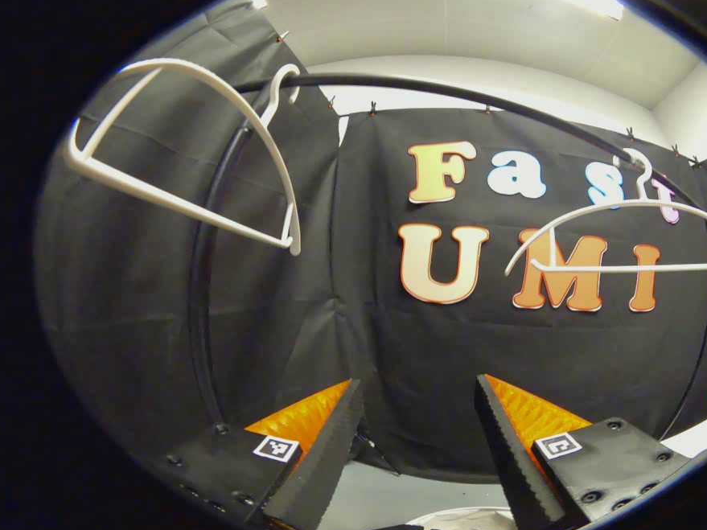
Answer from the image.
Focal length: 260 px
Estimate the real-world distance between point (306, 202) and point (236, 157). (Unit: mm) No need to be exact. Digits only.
701

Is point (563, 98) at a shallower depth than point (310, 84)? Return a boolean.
False

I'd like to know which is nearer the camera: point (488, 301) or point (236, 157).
point (236, 157)

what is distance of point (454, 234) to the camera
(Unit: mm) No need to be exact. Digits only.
825

